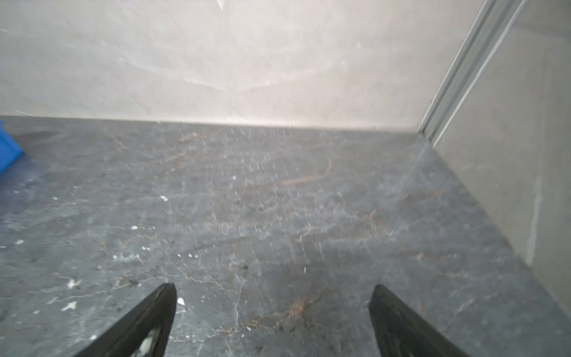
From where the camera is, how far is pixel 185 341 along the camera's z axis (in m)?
0.18

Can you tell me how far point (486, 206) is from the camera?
341mm

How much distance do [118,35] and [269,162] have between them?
373 mm

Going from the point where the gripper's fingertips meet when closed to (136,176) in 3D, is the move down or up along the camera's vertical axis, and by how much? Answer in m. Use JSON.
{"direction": "up", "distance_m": 0.051}

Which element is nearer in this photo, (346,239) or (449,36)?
(346,239)

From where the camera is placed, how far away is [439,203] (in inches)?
11.63

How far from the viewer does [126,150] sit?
380 mm

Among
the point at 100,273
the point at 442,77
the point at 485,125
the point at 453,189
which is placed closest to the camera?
the point at 100,273

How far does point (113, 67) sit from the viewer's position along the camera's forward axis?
42.2 cm

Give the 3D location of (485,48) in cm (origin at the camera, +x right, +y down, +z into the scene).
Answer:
(35.9, -20.4, 34.2)

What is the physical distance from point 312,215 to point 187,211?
17.5 cm

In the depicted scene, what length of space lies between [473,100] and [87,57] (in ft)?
2.47

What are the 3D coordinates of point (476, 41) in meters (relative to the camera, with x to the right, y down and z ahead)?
(0.350, -0.220, 0.348)

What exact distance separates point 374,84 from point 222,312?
44.9 cm

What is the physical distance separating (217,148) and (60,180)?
0.25 meters

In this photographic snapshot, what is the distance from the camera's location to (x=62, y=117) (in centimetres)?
46.8

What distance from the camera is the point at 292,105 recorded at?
44.8cm

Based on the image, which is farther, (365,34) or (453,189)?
(365,34)

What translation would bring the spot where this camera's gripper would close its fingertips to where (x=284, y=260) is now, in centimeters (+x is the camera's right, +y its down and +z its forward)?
(1.2, 4.1, 14.0)

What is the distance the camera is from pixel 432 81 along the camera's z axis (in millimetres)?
400

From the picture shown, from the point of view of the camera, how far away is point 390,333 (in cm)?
8.1

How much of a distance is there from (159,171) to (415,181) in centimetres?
42.7

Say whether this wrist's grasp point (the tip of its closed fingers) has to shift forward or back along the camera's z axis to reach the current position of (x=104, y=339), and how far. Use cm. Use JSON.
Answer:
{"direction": "back", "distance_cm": 3.4}

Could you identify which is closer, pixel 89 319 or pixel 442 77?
pixel 89 319

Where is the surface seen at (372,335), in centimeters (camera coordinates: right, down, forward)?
(9.0, 13.8, 18.5)

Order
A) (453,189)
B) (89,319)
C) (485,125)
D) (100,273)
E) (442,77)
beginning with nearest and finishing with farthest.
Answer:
(89,319) → (100,273) → (453,189) → (485,125) → (442,77)

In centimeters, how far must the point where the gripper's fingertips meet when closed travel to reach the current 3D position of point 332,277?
15.2
